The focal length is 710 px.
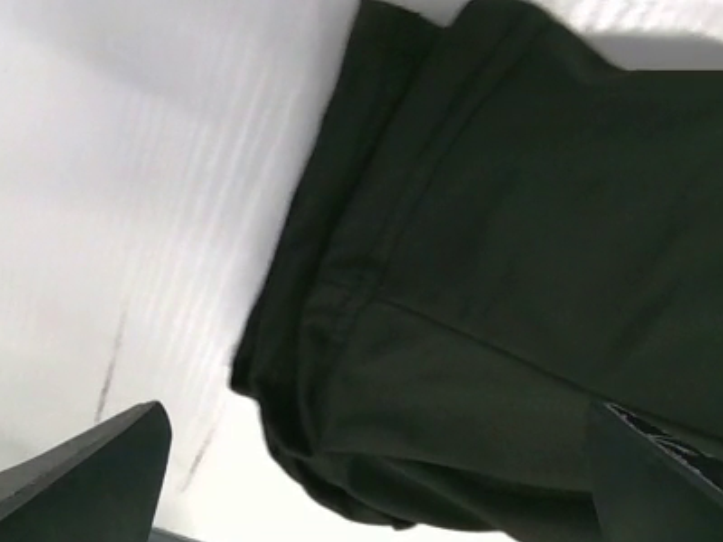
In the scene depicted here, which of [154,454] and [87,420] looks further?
[87,420]

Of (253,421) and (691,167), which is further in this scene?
(253,421)

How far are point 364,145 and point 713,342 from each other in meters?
0.13

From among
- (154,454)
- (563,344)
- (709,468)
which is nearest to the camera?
(709,468)

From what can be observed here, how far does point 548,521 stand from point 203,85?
18.6 centimetres

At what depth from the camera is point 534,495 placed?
0.25 metres

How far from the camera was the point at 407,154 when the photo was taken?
19.2 centimetres

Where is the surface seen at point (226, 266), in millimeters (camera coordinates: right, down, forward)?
(-43, -1, 228)

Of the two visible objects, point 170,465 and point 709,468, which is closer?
point 709,468

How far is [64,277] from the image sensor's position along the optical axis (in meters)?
0.23

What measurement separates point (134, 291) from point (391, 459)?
10.3 centimetres

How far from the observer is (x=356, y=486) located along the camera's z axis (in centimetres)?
24.1

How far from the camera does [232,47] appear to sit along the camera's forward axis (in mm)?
197

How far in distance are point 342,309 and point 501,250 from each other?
0.164 ft

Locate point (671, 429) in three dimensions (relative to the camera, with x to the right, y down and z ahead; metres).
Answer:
(0.104, 0.053, 0.232)

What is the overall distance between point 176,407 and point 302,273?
0.278ft

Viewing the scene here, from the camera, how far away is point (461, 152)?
19.4 centimetres

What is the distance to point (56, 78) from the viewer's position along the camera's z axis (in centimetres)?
20.4

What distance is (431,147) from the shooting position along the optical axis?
0.19 meters

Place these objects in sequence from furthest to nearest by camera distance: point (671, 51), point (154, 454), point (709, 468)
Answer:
point (671, 51) > point (154, 454) > point (709, 468)

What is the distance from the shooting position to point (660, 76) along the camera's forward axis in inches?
7.33

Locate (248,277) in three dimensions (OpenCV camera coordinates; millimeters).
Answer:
(-37, 3, 230)

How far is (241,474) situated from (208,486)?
0.62 inches
